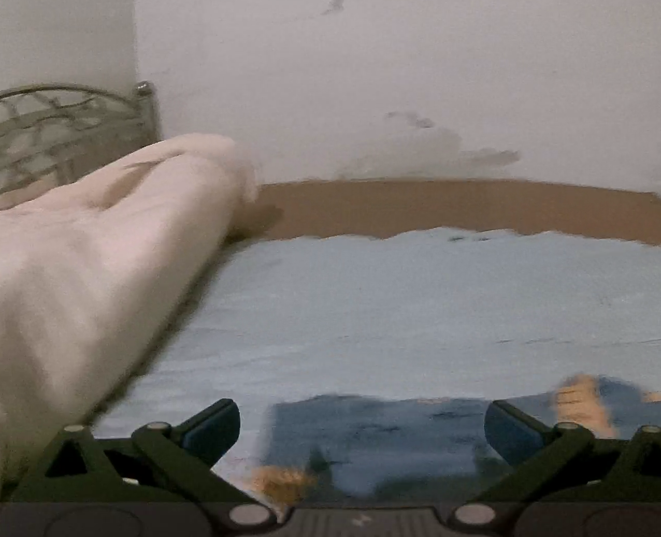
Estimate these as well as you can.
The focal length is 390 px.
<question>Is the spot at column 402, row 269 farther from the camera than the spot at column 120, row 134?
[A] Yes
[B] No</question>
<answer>B</answer>
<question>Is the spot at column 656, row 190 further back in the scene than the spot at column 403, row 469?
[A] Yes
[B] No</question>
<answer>A</answer>
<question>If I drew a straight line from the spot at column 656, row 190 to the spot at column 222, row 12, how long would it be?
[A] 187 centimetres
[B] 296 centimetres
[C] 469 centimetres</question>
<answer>A</answer>
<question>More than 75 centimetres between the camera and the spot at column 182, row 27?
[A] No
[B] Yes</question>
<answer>B</answer>
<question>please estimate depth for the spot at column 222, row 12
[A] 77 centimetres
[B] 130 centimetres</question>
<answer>B</answer>
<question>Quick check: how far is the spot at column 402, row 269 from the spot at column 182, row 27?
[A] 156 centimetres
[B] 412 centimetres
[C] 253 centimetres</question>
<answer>A</answer>
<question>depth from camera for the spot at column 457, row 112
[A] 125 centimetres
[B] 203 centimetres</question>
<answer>A</answer>
